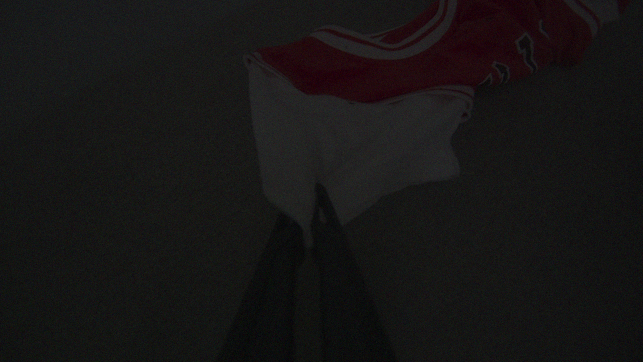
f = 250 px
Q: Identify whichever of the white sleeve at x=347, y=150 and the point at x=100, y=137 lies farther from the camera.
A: the point at x=100, y=137
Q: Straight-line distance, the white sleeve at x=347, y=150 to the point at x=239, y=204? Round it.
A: ~0.08 meters
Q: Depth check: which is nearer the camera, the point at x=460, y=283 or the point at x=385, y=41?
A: the point at x=460, y=283
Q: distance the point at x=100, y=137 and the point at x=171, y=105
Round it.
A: ~0.06 meters
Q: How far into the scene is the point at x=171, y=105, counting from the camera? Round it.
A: ~0.20 meters
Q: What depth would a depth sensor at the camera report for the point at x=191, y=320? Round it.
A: ~0.14 meters
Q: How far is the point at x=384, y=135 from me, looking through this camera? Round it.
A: ~0.15 meters
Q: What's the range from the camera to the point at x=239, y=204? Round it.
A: ~0.16 meters
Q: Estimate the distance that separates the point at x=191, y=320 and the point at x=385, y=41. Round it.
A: ~0.24 meters
